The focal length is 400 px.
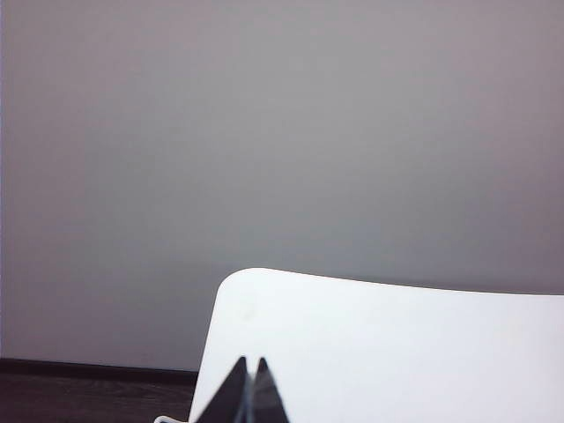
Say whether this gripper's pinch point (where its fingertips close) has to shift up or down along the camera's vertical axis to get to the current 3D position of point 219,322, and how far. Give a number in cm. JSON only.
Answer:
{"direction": "down", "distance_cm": 7.7}

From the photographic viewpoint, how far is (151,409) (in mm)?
1086

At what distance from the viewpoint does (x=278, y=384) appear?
14.12 inches

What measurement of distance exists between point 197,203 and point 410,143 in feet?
1.463

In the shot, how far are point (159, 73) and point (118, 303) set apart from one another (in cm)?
58.1

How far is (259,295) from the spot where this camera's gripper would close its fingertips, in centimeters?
37.3

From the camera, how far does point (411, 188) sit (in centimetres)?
81.0

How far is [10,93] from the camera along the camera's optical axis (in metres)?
0.746

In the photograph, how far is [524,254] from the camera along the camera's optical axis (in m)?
0.879

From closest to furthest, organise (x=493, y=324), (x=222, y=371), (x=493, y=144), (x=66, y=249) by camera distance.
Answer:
(x=222, y=371), (x=493, y=324), (x=493, y=144), (x=66, y=249)

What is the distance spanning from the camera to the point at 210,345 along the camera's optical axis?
39.2 centimetres

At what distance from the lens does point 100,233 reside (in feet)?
2.921

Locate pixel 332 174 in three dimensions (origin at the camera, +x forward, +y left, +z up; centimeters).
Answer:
(80.2, -8.7, 7.6)

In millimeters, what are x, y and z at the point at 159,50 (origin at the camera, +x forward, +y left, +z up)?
(701, 227, 282)

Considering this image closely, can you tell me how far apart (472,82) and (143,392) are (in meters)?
1.118

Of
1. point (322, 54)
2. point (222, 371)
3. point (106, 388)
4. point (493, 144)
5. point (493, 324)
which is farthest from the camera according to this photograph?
point (106, 388)

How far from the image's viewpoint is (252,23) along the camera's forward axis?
2.210 feet

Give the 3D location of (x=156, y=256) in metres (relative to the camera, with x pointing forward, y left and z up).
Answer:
(0.918, 0.305, -0.100)

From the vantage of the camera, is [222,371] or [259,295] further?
[259,295]

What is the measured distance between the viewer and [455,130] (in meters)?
0.749

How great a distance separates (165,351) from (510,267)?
2.890 ft

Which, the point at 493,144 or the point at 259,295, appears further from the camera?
the point at 493,144

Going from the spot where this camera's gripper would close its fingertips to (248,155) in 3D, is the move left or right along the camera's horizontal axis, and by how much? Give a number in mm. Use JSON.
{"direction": "left", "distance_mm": 73}

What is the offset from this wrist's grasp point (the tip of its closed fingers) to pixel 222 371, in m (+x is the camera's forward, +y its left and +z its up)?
(0.273, 0.052, -0.108)

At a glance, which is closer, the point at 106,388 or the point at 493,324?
the point at 493,324

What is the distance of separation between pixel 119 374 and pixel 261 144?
81.2 cm

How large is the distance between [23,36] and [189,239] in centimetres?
48.0
